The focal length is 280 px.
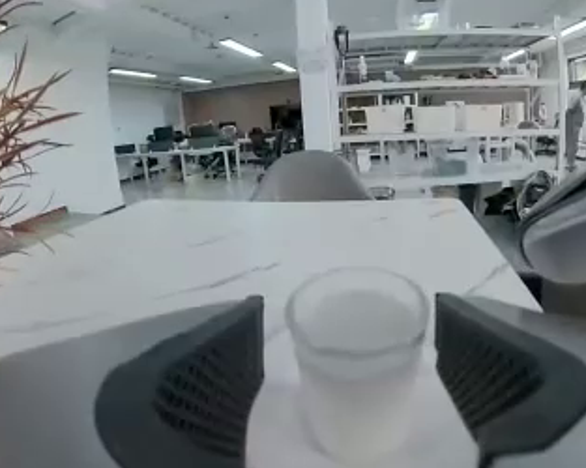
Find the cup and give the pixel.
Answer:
(356, 362)

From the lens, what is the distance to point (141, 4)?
2.455 m

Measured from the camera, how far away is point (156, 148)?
4.796m

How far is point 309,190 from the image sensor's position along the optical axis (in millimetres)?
882

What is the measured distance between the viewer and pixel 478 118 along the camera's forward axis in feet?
5.923

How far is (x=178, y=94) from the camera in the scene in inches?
189.50

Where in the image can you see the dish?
(296, 450)

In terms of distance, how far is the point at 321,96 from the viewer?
199.9 centimetres

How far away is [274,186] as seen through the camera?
0.905 metres
